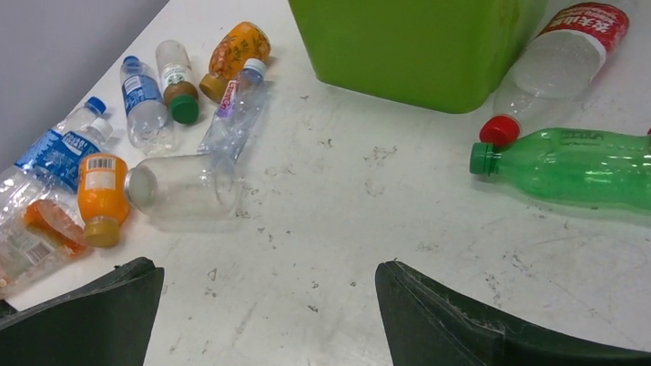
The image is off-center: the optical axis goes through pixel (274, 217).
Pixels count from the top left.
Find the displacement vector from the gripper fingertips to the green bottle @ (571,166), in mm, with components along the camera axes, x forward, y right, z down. 170, 246, -61
